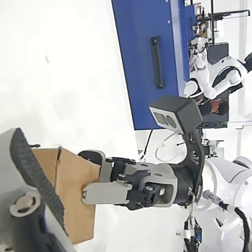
Between the blue cabinet seen at (143, 57) and the brown carton seen at (76, 178), the distance is 488 mm.
Of the brown carton seen at (76, 178) and the spot at pixel (249, 196), the shallower in depth is the brown carton seen at (76, 178).
The distance between the lens and the spot at pixel (106, 77) is 524 mm.
As the crow flies, the spot at pixel (249, 196) to the spot at pixel (190, 76) is 2160 mm.
Compared with the spot at pixel (22, 30), the spot at pixel (190, 76) is farther from the lens by 2079 mm.
Between the spot at pixel (11, 123) and the spot at pixel (122, 153), the one more in the foreground is the spot at pixel (11, 123).
